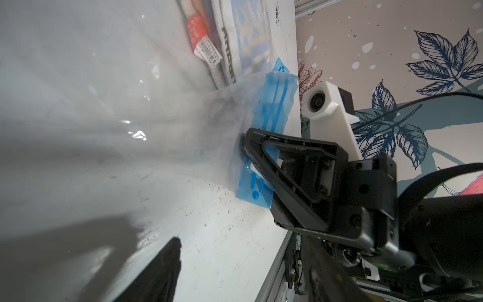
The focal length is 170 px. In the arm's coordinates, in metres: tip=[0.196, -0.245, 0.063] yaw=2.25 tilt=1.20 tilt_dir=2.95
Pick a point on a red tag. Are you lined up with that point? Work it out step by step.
Red tag: pixel (197, 29)
Where the gripper would land if lowered straight down: (176, 231)
Offset right in the image ~ -0.001 m
Offset up in the image ~ 0.144 m
Image right, in the arm's axes = (cos(yaw), sin(yaw)) = (cos(2.25), sin(2.25)) = (-0.628, 0.778)
Image up, in the arm's axes = (-sin(yaw), cos(yaw)) = (-0.778, -0.628)
Move = offset right * image right + offset up * image up = -0.001 * (-0.628, 0.778) + 0.144 * (-0.778, -0.628) = (-0.111, -0.091) m
New position = tip + move = (0.196, -0.245) + (-0.111, -0.091) = (0.085, -0.336) m
Length of the move = sqrt((-0.111)**2 + (-0.091)**2) = 0.144 m
Lined up (within 0.02 m)? 0.144 >= 0.02, so no
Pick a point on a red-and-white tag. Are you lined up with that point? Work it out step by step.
Red-and-white tag: pixel (205, 50)
Where the gripper would land if lowered straight down: (176, 231)
Offset right in the image ~ 0.009 m
Offset up in the image ~ 0.133 m
Image right, in the arm's axes = (cos(yaw), sin(yaw)) = (cos(2.25), sin(2.25)) = (-0.628, 0.778)
Image up, in the arm's axes = (-sin(yaw), cos(yaw)) = (-0.778, -0.628)
Move = offset right * image right + offset up * image up = 0.009 * (-0.628, 0.778) + 0.133 * (-0.778, -0.628) = (-0.109, -0.077) m
New position = tip + move = (0.196, -0.245) + (-0.109, -0.077) = (0.087, -0.322) m
Length of the move = sqrt((-0.109)**2 + (-0.077)**2) = 0.133 m
Lined up (within 0.02 m)? 0.133 >= 0.02, so no
